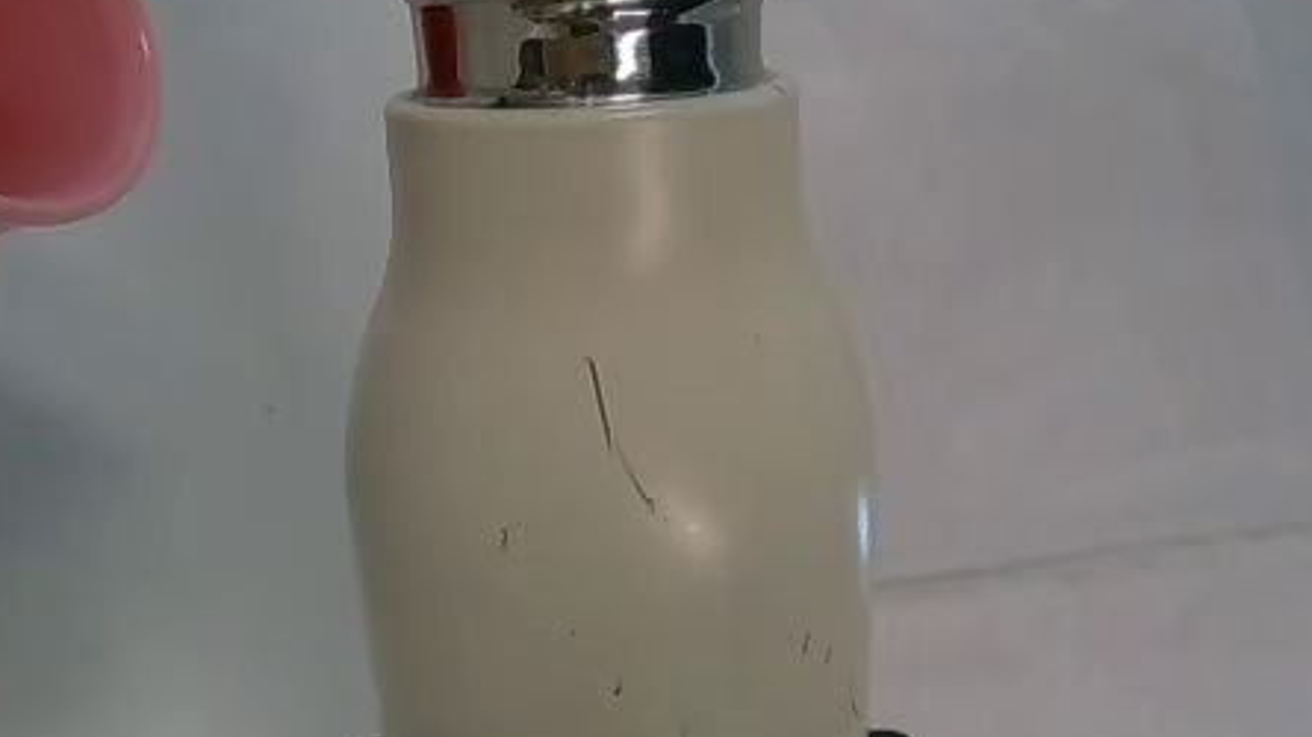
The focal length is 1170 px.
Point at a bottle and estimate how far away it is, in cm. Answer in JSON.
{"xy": [611, 446], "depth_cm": 12.3}
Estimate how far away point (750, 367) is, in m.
0.12
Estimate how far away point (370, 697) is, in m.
0.32
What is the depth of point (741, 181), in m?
0.12
